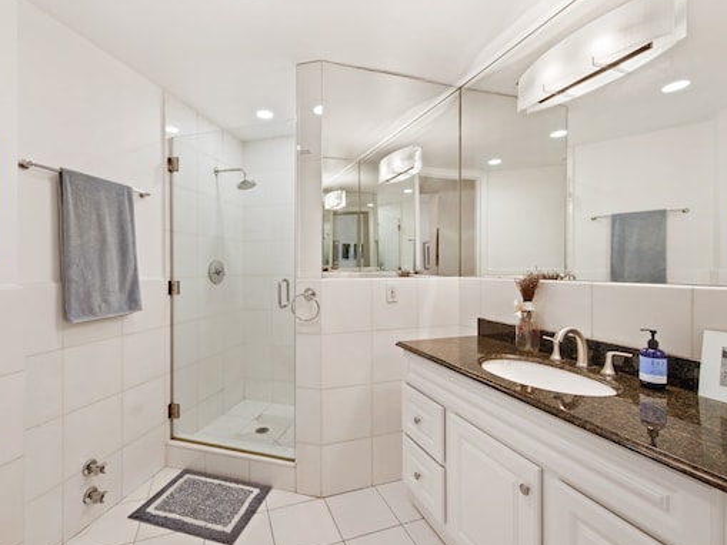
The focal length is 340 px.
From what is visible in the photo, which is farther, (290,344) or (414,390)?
(290,344)

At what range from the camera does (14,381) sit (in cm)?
110

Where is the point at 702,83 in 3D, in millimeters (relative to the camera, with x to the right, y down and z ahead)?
(1076, -609, 1224)

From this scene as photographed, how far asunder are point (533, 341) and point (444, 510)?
855 millimetres

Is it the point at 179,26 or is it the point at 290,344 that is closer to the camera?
the point at 179,26

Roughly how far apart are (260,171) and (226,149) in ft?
1.08

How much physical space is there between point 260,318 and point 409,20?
1996mm

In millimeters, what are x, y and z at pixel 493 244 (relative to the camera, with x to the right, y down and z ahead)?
(752, -165, 2125)

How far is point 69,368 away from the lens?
145 centimetres

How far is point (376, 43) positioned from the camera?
1752 mm

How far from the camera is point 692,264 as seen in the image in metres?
1.25

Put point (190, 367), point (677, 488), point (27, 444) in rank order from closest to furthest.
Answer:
point (677, 488) < point (27, 444) < point (190, 367)

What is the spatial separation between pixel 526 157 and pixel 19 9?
2400 millimetres

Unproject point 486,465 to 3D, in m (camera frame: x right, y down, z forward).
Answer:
(0.43, 0.69, 1.27)

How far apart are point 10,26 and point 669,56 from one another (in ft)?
7.59

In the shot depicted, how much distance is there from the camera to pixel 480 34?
1.75m

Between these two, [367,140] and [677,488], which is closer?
[677,488]

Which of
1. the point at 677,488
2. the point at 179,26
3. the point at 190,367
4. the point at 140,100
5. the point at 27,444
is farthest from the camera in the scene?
the point at 190,367

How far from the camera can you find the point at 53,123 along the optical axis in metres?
1.40

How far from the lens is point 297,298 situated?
190 centimetres

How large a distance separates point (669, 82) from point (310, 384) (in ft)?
6.42

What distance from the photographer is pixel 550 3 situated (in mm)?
1562

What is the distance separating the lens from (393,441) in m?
2.06
